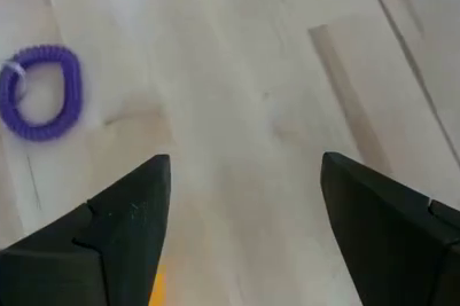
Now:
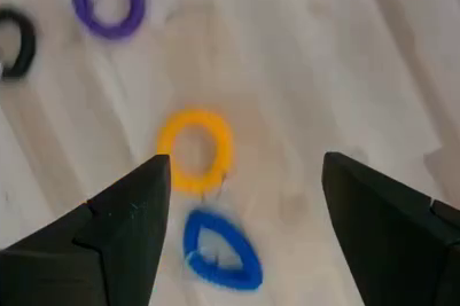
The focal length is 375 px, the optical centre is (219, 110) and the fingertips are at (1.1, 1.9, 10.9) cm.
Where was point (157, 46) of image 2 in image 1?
[88, 150]
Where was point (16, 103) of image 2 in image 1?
out of view
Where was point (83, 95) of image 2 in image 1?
out of view
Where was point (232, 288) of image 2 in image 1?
out of view
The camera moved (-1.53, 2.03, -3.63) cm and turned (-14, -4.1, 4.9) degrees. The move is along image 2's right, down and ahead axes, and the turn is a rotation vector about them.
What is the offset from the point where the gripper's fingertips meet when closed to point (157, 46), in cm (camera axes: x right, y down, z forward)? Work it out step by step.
In image 1: (88, 150)
Lens distortion: small
Corrected for the turn = (88, 150) rotated by (14, 4.1, -4.9) degrees = (117, 68)
Shift in x = 117 - 157 = -40 px
Pixels from centre = 117 - 219 = -102 px
Depth = (focal length × move right - pixels from centre × move ahead) / shift = (375 × (-1.53) - (-102) × (-3.63)) / (-40) = (-573.75 - 370.26) / (-40) = -944.01 / (-40) = 23.6 cm
Right of the camera = (x - centre x) × depth / focal length = (157 - 219) × 23.6 / 375 = -3.9 cm
Down from the camera = (y - centre y) × depth / focal length = (46 - 110) × 23.6 / 375 = -4.0 cm
From the fingertips = (right, down, depth) - fingertips = (-3.9, -4.0, 23.6) - (1.1, 1.9, 10.9) = (-5.0, -5.9, 12.7) cm
Is that point where the fingertips would close? no
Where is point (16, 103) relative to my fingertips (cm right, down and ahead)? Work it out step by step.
In image 1: out of view, so can't triangulate
Depth ≈ 25.3 cm
Right of the camera = (x - centre x) × depth / focal length = (16 - 219) × 25.3 / 375 = -13.7 cm
Down from the camera = (y - centre y) × depth / focal length = (103 - 110) × 25.3 / 375 = -0.5 cm
From the fingertips = (right, down, depth) - fingertips = (-13.7, -0.5, 25.3) - (1.1, 1.9, 10.9) = (-14.8, -2.4, 14.4) cm
Is that point where the fingertips would close? no
